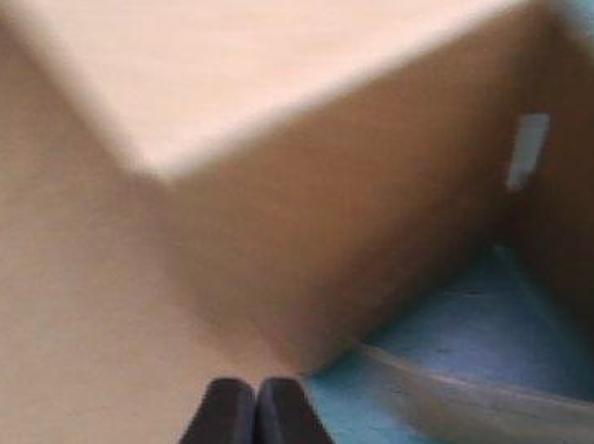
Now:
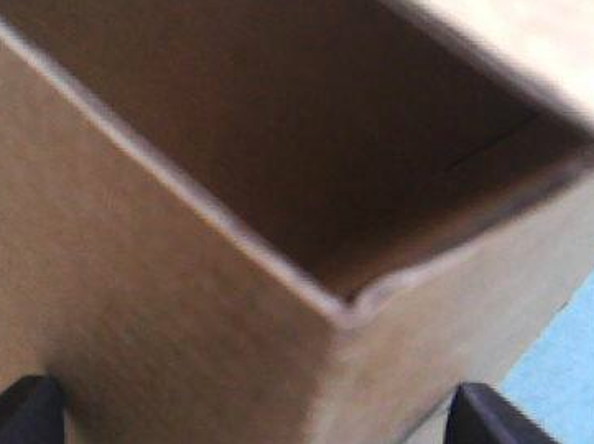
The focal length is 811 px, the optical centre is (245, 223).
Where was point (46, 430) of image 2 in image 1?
on the gripper
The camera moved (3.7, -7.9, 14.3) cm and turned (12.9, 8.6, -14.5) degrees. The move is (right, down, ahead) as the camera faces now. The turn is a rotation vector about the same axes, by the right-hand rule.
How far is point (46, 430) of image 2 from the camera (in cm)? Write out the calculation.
Same point in image 1: it moves with the camera, so can't triangulate
Estimated depth ≈ 11.1 cm
